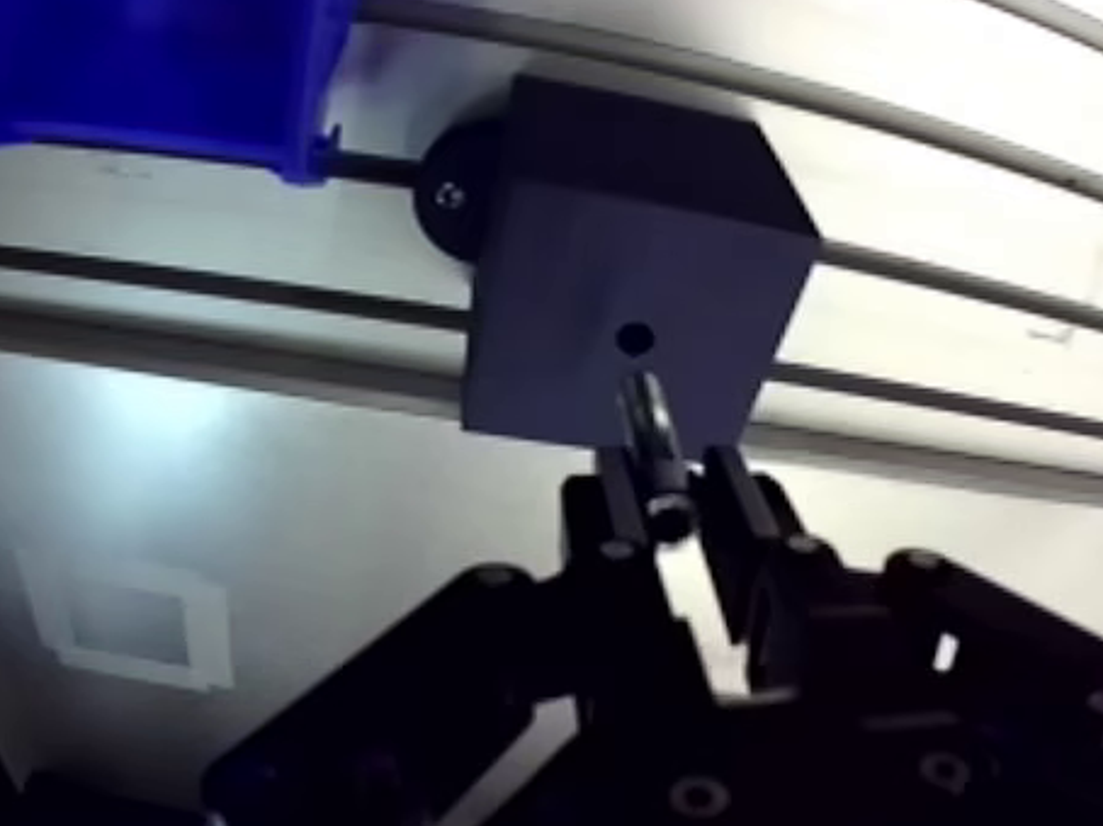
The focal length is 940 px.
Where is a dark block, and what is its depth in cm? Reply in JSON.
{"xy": [652, 232], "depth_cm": 20.7}
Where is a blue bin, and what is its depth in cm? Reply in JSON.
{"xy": [108, 37], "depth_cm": 23.7}
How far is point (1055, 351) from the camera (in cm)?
31.0
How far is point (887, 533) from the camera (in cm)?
35.5
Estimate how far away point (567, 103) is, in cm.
24.2
